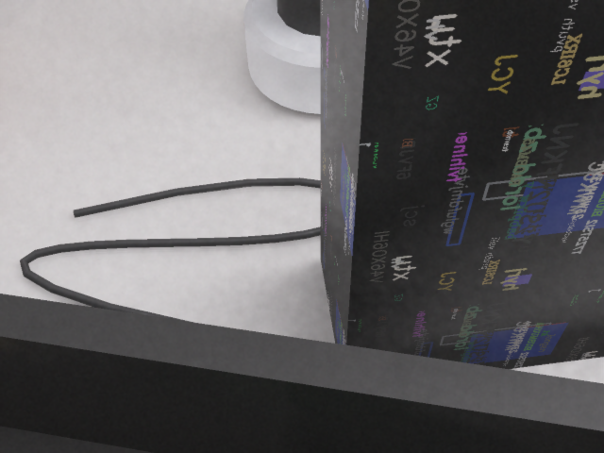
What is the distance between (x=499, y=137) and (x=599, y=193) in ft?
0.125

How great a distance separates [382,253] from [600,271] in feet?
0.223

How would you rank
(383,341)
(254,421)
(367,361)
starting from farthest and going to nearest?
(383,341) → (254,421) → (367,361)

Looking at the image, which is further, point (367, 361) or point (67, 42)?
point (67, 42)

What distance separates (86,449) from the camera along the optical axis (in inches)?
9.04

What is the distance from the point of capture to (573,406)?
16.0 cm

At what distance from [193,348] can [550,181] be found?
9.3cm

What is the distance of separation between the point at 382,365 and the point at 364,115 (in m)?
0.063

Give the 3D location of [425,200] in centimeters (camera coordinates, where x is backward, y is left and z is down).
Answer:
(-16.2, -2.8, -0.6)

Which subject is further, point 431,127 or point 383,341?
point 383,341

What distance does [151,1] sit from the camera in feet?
1.247

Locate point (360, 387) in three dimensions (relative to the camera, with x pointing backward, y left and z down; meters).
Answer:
(-0.164, -0.014, 0.038)

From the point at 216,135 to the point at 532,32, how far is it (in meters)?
0.208

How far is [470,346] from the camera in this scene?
0.747 feet

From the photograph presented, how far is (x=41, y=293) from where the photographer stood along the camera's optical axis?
0.885 feet

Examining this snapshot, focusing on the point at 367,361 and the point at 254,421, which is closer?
the point at 367,361

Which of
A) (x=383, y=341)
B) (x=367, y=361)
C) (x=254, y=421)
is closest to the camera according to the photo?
(x=367, y=361)

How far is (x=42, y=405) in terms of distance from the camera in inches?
8.28

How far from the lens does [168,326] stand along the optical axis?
0.175 meters

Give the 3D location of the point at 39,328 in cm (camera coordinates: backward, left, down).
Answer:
(-17.5, 6.6, 2.6)

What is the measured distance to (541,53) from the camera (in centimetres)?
13.1

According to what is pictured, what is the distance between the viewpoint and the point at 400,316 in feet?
0.674

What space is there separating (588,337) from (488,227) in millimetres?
85
